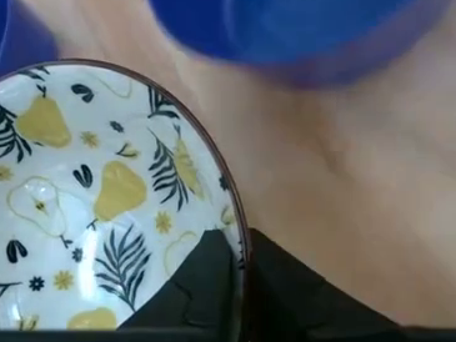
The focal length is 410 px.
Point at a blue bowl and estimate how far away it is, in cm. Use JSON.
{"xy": [305, 15], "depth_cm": 17.0}
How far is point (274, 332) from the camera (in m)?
0.074
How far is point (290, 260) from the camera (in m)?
0.085
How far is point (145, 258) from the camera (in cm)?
13.6
